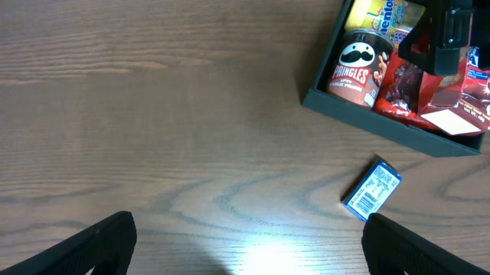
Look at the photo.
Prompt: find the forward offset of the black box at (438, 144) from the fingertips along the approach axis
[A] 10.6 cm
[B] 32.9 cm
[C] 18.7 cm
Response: [C]

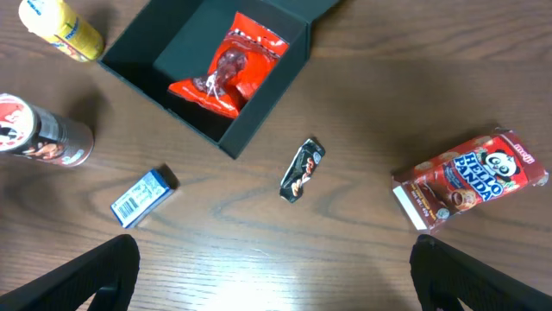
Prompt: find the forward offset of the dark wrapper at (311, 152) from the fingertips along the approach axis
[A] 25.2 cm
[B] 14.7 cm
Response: [A]

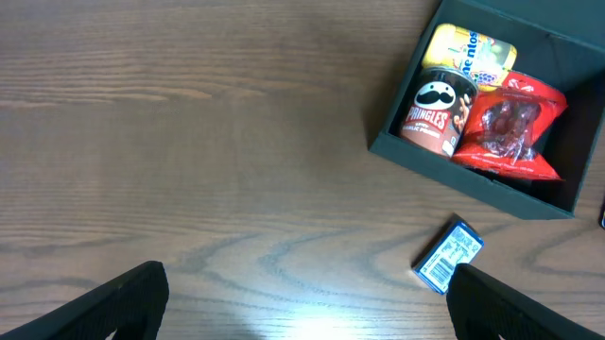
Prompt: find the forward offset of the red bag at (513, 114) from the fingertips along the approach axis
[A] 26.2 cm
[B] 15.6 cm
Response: [A]

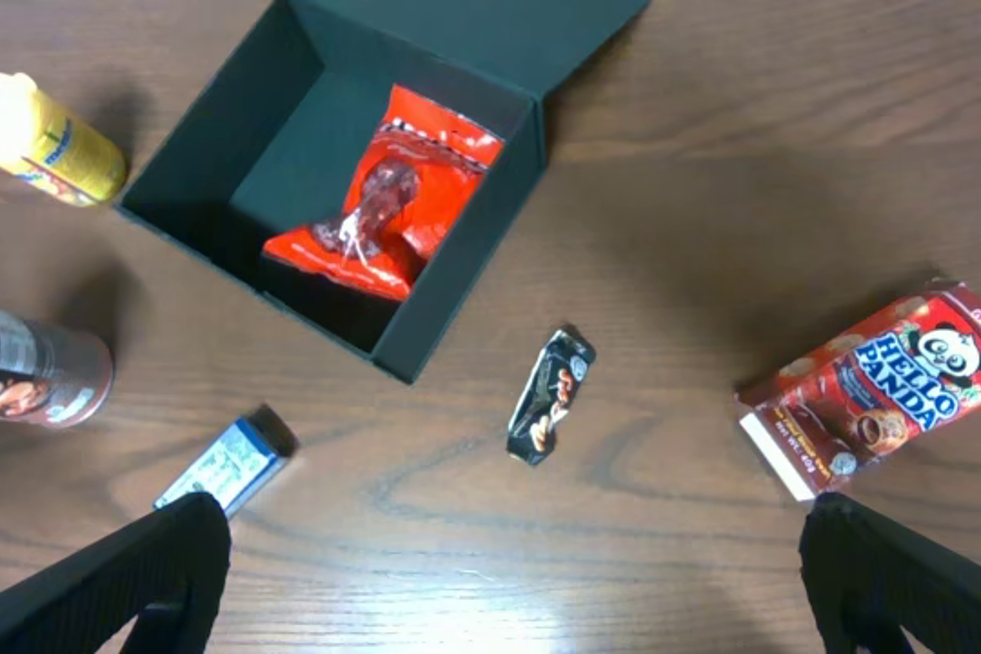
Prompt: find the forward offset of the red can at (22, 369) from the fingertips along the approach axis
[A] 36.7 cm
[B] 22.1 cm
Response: [B]

